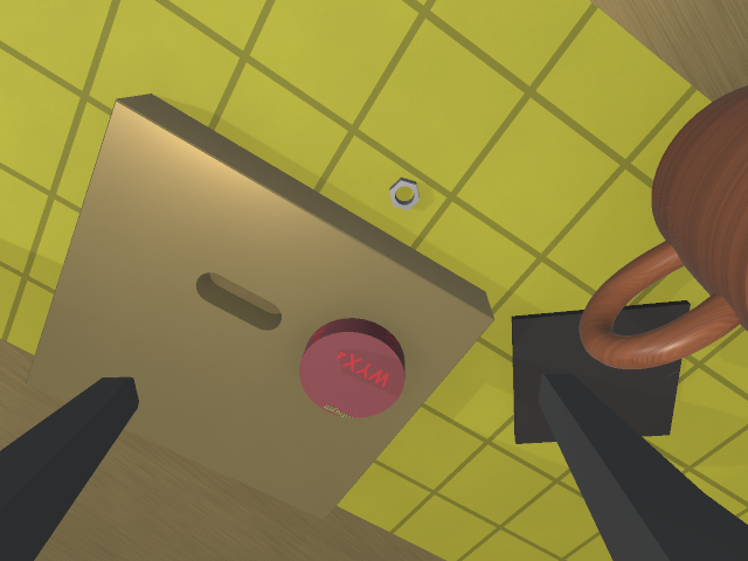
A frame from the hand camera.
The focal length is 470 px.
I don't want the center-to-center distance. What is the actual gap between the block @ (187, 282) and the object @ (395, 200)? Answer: Approximately 1 cm.
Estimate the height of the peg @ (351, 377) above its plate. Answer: Approximately 1 cm.
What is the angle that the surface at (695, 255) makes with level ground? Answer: Approximately 85 deg.
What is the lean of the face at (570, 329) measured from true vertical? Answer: Approximately 90 deg.
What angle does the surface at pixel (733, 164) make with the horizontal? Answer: Approximately 86 deg.
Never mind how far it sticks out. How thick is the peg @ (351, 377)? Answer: Approximately 4 cm.
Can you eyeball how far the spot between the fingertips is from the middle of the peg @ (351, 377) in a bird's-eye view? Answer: Approximately 3 cm.
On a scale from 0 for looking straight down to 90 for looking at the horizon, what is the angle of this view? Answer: Approximately 26 deg.
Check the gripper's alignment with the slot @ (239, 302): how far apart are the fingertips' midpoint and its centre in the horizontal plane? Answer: Approximately 4 cm.
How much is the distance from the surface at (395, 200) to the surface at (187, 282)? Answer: Approximately 8 cm.
